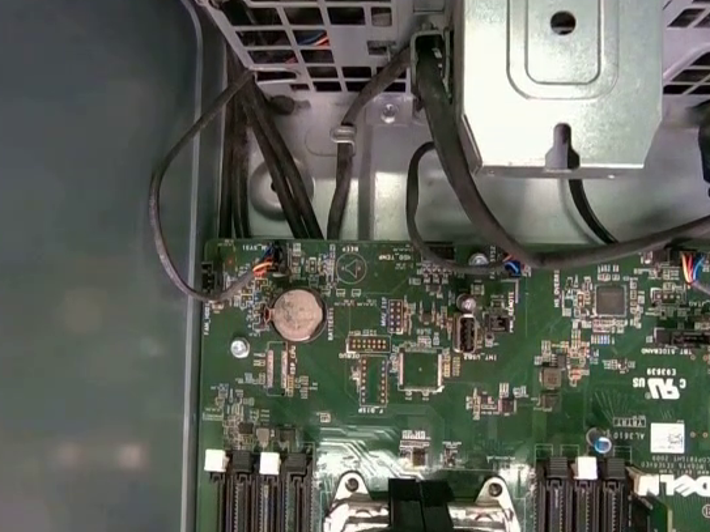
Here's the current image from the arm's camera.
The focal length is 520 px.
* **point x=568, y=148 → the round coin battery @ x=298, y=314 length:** 11.7 centimeters.
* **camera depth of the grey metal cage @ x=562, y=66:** 12.3 centimeters.
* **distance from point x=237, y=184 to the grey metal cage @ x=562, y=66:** 14.6 centimeters.
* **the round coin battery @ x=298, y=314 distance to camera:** 20.2 centimeters.
